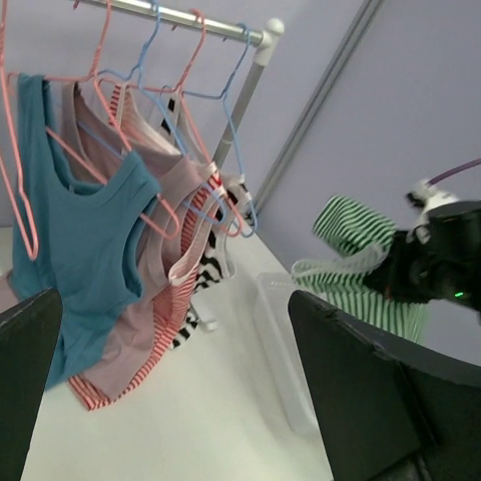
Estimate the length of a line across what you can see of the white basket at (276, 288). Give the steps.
Real span ≈ 32.0 cm
Opposite edges: (272, 273), (294, 430)
Span in pixels = √((294 - 272)² + (430 - 273)²) = 159 px
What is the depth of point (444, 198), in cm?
50.9
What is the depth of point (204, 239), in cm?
59.2
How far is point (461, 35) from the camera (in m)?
0.748
